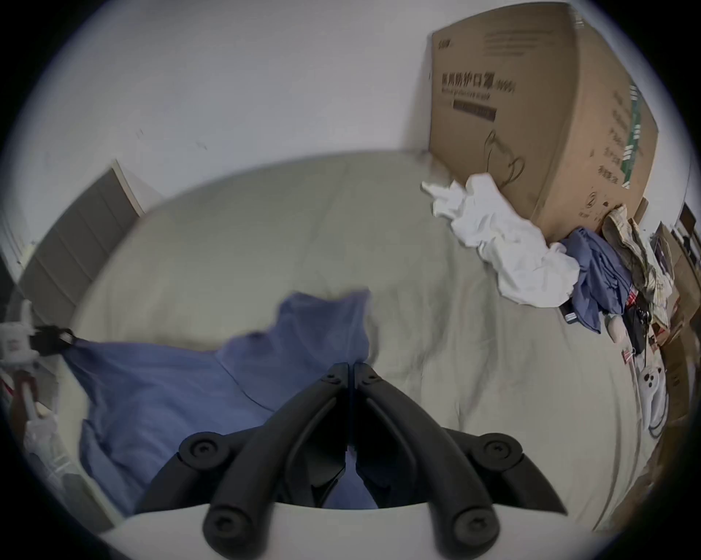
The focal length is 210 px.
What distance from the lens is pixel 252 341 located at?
8.99 inches

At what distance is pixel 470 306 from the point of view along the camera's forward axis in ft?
0.782

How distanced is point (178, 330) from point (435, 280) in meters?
0.396

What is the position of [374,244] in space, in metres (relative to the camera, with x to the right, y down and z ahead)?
(0.039, -0.059, 0.329)

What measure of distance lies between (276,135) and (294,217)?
0.515 m

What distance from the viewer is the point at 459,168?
0.494m

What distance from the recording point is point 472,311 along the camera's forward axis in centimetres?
23.5

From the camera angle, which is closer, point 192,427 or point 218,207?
point 192,427

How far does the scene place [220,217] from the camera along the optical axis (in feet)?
1.505

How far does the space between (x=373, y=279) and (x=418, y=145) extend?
72.0 cm

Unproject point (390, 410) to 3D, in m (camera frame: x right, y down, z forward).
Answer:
(0.015, 0.047, 0.065)

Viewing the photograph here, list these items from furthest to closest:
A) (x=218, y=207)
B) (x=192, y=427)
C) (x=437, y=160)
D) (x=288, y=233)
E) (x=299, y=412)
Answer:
(x=437, y=160)
(x=218, y=207)
(x=288, y=233)
(x=192, y=427)
(x=299, y=412)

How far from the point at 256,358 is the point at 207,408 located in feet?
0.305

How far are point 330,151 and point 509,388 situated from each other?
86.5cm

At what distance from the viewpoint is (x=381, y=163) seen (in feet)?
1.904

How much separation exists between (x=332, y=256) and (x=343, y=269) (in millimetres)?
34

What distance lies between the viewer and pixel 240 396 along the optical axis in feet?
0.620

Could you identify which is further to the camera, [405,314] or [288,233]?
[288,233]

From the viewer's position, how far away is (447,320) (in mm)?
231

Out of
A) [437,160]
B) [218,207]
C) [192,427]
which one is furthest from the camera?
[437,160]

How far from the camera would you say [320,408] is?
2.74 inches

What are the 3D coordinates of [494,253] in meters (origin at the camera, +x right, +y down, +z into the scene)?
(0.220, -0.042, 0.266)

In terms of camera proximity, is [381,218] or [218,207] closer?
[381,218]
